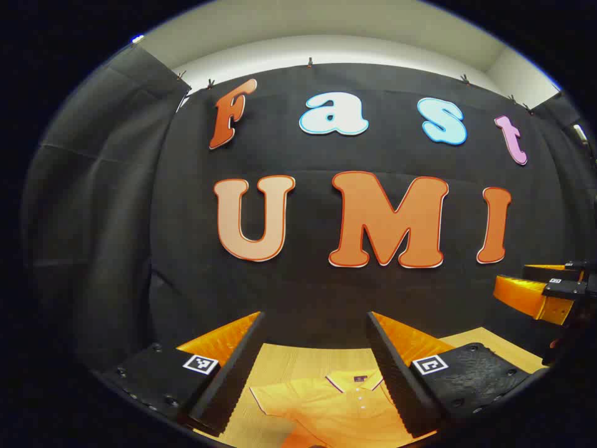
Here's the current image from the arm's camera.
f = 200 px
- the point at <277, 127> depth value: 68 centimetres
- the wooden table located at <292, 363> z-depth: 54 centimetres
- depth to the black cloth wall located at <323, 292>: 62 centimetres
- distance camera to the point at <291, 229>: 64 centimetres
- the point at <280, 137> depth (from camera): 68 centimetres
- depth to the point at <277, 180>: 66 centimetres
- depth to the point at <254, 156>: 69 centimetres
